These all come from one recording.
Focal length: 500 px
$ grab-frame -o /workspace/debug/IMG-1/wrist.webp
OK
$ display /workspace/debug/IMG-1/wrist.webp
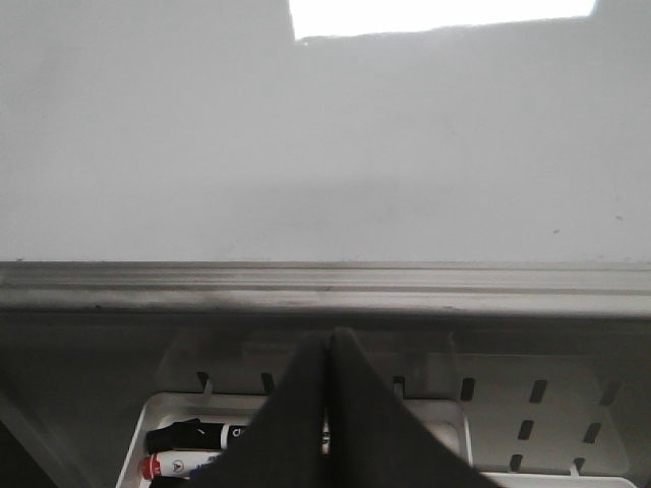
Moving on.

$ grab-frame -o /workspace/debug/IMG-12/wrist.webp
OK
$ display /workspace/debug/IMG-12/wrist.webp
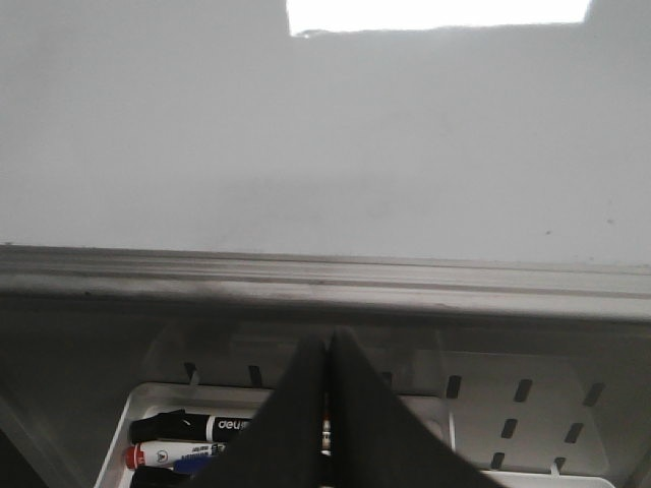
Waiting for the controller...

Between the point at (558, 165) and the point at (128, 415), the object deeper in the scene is the point at (128, 415).
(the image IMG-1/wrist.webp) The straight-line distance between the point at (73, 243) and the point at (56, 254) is 1 cm.
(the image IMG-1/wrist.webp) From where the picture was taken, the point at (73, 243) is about 22 cm away.
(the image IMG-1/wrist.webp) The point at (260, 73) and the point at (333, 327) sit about 11 cm from each other.
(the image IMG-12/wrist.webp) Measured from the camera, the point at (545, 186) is 20 cm away.
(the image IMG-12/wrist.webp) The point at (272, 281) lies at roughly 21 cm from the camera.
